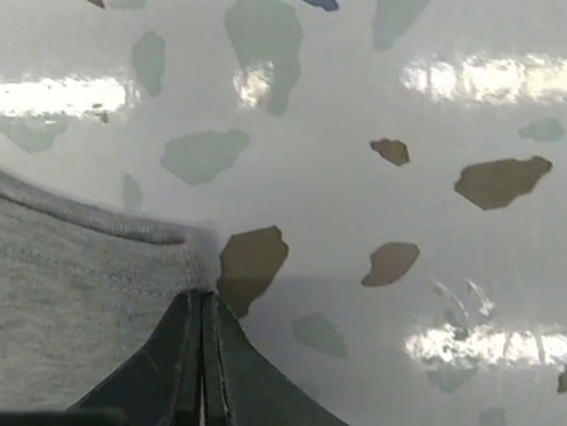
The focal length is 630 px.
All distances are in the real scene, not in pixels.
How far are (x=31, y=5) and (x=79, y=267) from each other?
62 mm

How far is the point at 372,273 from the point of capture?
0.481ft

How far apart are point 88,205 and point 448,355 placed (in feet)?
0.300

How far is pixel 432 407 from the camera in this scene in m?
0.152

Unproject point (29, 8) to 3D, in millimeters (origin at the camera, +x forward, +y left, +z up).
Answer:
(139, 58, 47)

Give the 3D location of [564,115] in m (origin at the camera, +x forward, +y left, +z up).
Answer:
(0.138, -0.058, 0.020)

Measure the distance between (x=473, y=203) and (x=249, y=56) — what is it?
58 millimetres

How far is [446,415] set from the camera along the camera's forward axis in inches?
5.99

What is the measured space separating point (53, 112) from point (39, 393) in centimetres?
7.3

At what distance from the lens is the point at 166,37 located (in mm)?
139

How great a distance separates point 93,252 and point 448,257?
3.24 inches

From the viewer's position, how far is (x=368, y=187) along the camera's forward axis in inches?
5.63

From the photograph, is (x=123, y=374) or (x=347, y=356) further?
(x=347, y=356)

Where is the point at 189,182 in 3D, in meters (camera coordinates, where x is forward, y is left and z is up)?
(0.145, 0.022, 0.007)

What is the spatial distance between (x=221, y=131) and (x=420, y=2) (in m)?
0.050

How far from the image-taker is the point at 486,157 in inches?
5.53

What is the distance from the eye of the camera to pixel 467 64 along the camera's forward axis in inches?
5.40

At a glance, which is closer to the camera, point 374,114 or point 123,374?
point 123,374

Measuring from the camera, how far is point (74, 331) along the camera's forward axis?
0.153 m

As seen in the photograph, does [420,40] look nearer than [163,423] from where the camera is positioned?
No

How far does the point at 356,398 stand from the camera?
153 mm
